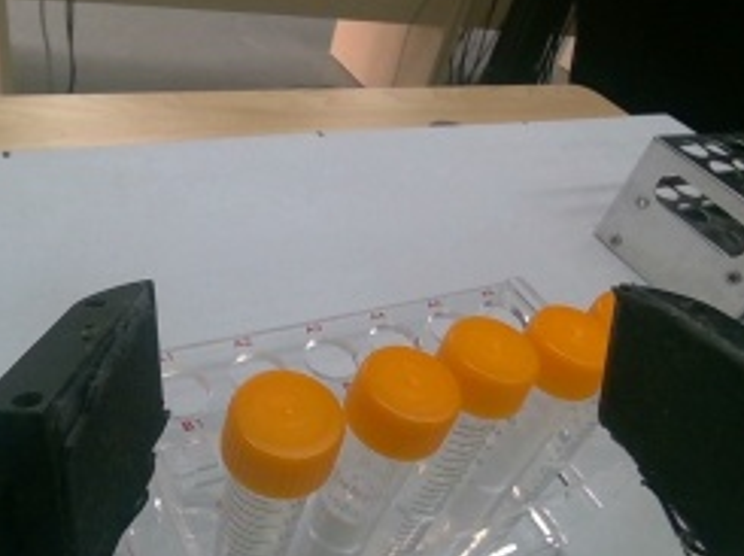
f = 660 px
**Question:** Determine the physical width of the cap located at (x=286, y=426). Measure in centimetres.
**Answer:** 2.0 centimetres

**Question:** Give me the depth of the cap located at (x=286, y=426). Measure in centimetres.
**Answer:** 11.2 centimetres

